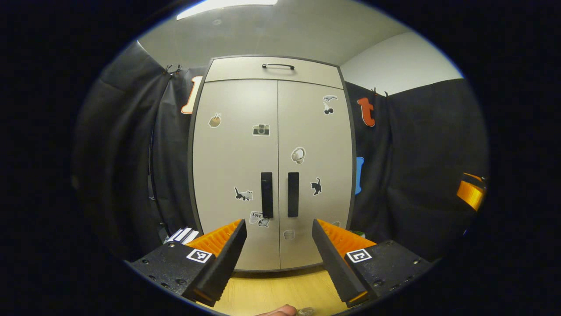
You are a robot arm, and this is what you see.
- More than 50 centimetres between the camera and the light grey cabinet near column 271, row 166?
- No.
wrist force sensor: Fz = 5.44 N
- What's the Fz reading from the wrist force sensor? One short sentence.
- The wrist force sensor reads 5.44 N on Fz.
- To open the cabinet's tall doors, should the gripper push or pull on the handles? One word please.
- Pull
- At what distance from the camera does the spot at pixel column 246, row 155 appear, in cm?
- 37.1 centimetres.
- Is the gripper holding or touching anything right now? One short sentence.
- No, the gripper is open with nothing between its fingers.
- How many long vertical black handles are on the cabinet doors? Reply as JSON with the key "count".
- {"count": 2}
